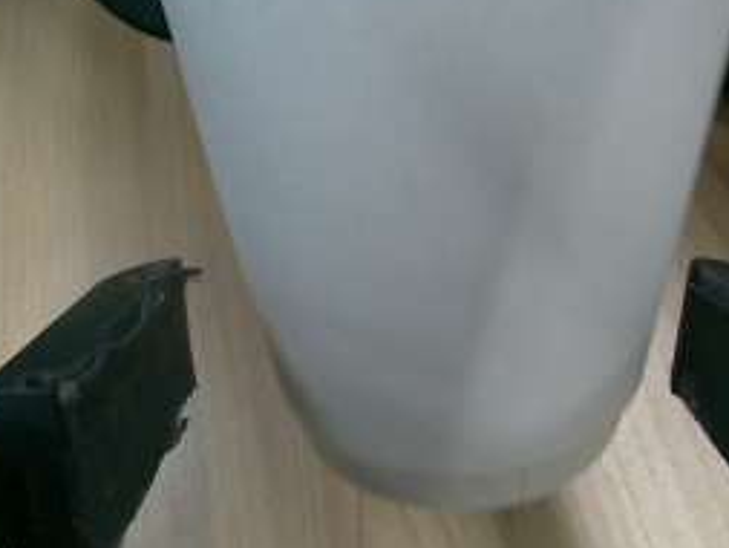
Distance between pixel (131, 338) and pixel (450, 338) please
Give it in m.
0.039
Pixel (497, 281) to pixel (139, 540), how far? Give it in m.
0.132
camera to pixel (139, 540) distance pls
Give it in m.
0.160
